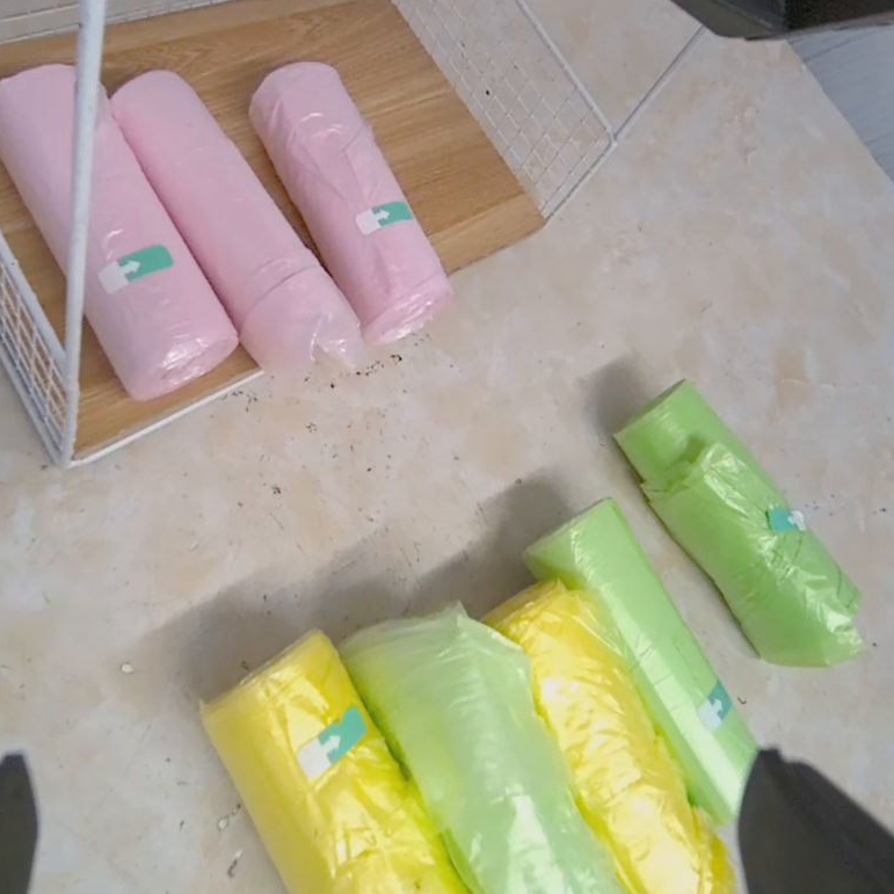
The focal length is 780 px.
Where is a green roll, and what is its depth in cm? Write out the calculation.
Location: (713, 494)
Edge pixels: (702, 568), (788, 503)
Span in the image = √((788 − 702)² + (568 − 503)²) = 108 px
Physical span ≈ 5.1 cm
Distance = focal length × physical span ÷ span in the image = 780 × 5.1 ÷ 108 = 36.8 cm
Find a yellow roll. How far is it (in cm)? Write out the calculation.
Location: (327, 793)
Edge pixels: (284, 882), (424, 810)
Span in the image = √((424 − 284)² + (882 − 810)²) = 157 px
Physical span ≈ 5.1 cm
Distance = focal length × physical span ÷ span in the image = 780 × 5.1 ÷ 157 = 25.3 cm
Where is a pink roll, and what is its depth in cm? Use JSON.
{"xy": [157, 315], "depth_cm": 29.5}
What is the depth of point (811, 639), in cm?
37.2
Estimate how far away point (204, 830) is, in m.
0.28
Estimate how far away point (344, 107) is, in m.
0.38
